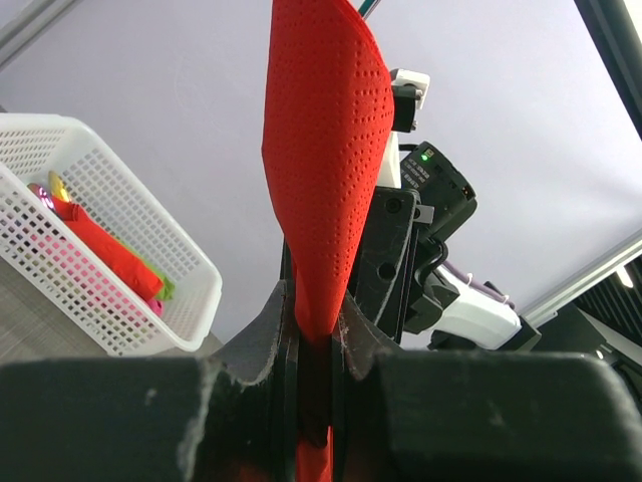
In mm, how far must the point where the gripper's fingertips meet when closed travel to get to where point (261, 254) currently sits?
666

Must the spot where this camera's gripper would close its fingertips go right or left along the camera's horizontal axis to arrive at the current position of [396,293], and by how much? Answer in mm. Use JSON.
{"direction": "right", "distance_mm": 41}

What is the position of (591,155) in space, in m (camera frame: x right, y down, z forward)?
(0.542, -0.177, 0.784)

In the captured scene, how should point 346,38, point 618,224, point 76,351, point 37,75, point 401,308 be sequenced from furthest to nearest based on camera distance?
point 618,224 → point 37,75 → point 76,351 → point 401,308 → point 346,38

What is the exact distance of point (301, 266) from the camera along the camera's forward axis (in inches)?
3.67

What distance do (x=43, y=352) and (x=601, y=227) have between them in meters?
0.999

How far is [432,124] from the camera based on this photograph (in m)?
0.747

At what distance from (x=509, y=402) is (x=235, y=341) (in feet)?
0.219

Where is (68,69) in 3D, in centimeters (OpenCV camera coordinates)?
(-44.7, -30.6, 68.7)

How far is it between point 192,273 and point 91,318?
22.5cm

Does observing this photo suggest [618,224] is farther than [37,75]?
Yes

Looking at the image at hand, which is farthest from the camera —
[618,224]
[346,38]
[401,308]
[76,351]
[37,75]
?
[618,224]

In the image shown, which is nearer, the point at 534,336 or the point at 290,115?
the point at 290,115

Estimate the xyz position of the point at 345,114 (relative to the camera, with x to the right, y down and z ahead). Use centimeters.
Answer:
(0.5, -2.6, 7.9)

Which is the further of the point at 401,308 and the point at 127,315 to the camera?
the point at 127,315

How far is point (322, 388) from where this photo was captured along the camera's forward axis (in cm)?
9.6

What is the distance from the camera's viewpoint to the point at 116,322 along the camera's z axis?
0.473 m

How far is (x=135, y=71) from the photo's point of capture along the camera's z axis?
69.6 cm

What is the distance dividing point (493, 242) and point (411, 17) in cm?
46.6

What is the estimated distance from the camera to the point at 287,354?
80 millimetres

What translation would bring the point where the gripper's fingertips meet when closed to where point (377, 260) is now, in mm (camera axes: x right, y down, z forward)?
(29, -10, 33)

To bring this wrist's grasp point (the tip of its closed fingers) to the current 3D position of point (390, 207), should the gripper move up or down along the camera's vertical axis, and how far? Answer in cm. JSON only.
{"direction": "up", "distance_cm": 3.5}

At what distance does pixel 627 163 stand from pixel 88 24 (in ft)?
3.454

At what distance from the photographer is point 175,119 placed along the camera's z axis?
72.3 centimetres

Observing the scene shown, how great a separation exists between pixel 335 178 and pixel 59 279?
0.485m

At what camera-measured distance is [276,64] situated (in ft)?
0.261

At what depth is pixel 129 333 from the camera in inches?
18.90
